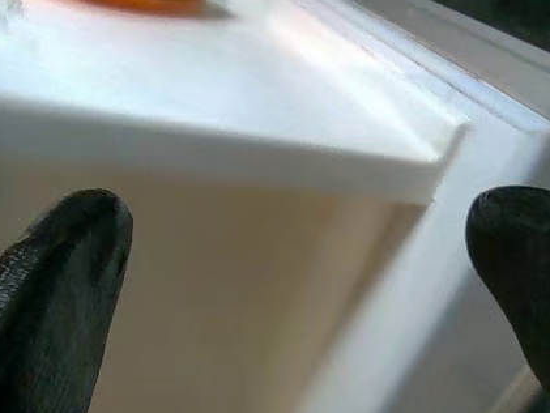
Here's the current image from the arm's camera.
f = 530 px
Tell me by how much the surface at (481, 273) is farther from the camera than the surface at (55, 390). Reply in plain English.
The surface at (481, 273) is 32mm farther back.
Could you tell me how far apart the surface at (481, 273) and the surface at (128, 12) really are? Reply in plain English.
About 439mm, straight-line.
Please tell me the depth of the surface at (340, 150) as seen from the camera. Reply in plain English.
About 335mm from the camera.
